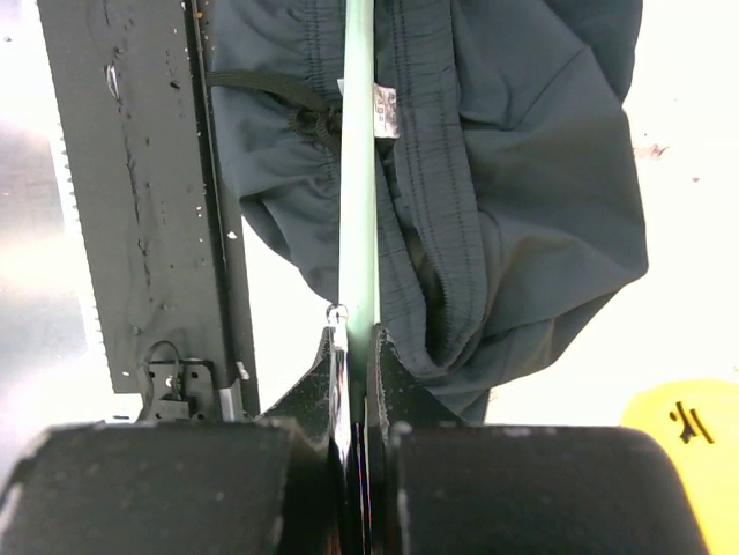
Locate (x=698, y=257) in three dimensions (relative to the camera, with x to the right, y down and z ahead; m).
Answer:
(0.243, -0.016, 0.328)

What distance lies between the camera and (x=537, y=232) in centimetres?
29.2

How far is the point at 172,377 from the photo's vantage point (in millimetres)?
394

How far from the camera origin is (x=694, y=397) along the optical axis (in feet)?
1.072

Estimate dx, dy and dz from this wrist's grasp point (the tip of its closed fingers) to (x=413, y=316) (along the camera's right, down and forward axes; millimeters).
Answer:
(34, 5, 162)

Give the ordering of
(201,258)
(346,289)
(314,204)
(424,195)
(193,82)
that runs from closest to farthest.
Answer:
(346,289), (424,195), (314,204), (193,82), (201,258)

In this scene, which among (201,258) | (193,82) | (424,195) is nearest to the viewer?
(424,195)

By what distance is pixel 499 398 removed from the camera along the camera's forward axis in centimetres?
37.1

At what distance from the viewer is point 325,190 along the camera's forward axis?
0.313m

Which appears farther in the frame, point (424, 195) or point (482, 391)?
point (482, 391)

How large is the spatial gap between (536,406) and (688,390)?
10.9 cm

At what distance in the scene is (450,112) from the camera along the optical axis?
0.954 ft

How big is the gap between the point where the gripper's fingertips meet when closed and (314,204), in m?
0.182

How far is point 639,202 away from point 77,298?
458 mm

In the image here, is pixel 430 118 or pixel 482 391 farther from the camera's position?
pixel 482 391

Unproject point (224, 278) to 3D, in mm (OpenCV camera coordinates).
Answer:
(-121, 0, 382)

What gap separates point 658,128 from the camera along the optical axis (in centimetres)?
31.2

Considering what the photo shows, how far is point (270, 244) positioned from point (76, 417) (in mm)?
275

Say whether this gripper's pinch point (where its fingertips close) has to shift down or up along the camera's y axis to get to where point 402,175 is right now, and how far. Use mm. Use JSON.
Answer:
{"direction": "up", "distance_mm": 88}

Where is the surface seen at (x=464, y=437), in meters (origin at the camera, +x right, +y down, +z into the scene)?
(0.007, 0.012, 0.034)

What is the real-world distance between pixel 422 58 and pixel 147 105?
0.215 meters

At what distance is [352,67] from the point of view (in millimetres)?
166

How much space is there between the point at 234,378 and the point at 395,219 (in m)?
0.207

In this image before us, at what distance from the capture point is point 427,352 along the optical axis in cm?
30.4

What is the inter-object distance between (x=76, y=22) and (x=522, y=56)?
32.7 centimetres

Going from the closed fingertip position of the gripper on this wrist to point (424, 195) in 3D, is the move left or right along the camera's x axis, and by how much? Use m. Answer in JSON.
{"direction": "right", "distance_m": 0.038}
